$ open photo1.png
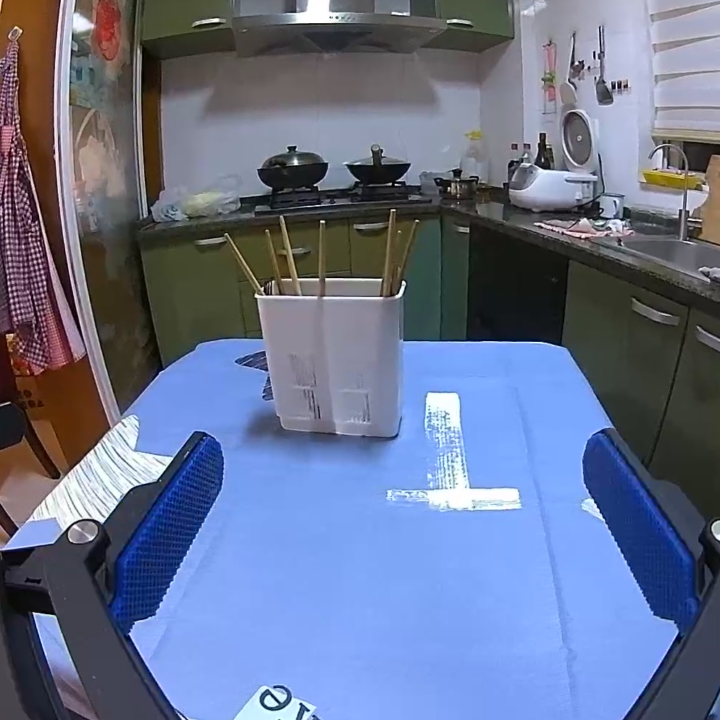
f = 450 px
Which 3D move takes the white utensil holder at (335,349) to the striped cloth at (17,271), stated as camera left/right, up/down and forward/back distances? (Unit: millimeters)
Left: 1006 mm, up: 157 mm and forward: 480 mm.
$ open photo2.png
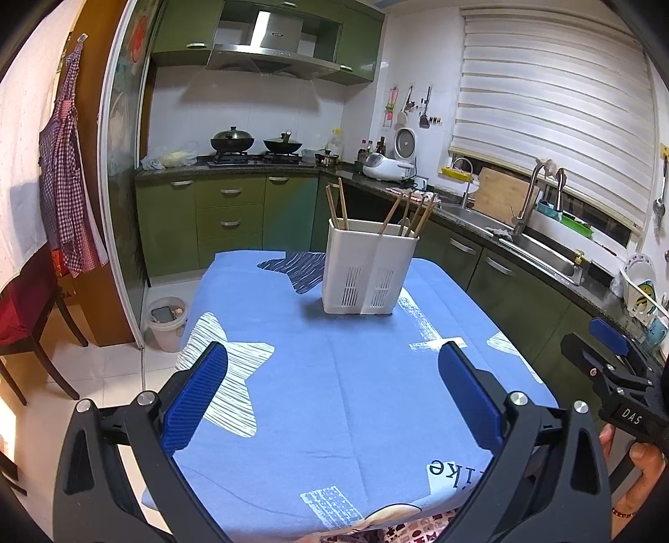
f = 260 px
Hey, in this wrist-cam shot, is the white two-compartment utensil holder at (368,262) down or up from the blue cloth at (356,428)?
Up.
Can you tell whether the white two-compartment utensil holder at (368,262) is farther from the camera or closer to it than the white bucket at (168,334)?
Closer.
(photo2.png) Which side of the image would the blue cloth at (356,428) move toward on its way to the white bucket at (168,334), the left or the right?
Left.
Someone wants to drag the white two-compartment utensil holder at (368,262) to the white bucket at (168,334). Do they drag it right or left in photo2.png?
Left.
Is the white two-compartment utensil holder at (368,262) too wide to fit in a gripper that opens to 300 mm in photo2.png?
No.
